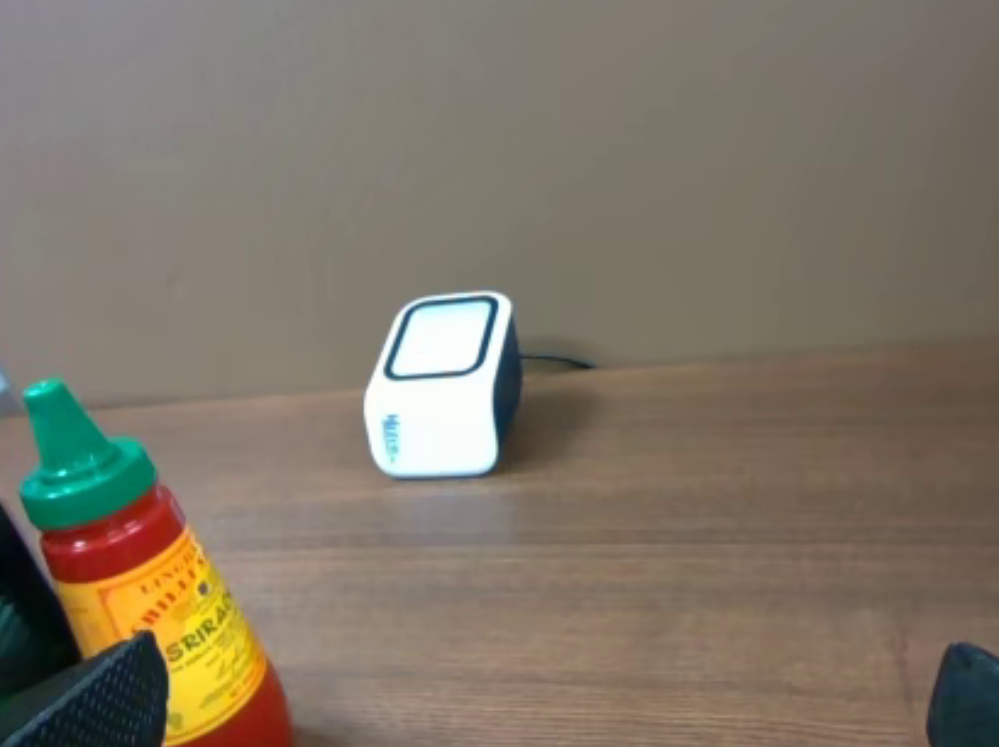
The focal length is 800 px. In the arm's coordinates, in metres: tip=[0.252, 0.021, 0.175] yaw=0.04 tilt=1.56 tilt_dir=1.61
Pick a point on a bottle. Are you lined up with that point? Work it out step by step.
Bottle: pixel (135, 579)
Where the gripper would land if lowered vertically: below the picture
Error right in the picture ≈ -0.152 m
Error up in the picture ≈ 0.141 m
Picture right, in the arm's axes = (cos(yaw), sin(yaw)) = (cos(0.04), sin(0.04)) = (0.999, 0.040)
Picture up, in the arm's axes = (-sin(yaw), cos(yaw)) = (-0.040, 0.999)
Move = error right × picture right + error up × picture up = -0.152 × (0.999, 0.040) + 0.141 × (-0.040, 0.999) = (-0.157, 0.135) m
Goal = tip + move = (0.252, 0.021) + (-0.157, 0.135) = (0.095, 0.156) m
Length of the move = √((-0.157)² + 0.135²) = 0.207 m
Lined up (within 0.02 m)? 0.207 ≥ 0.02, so no
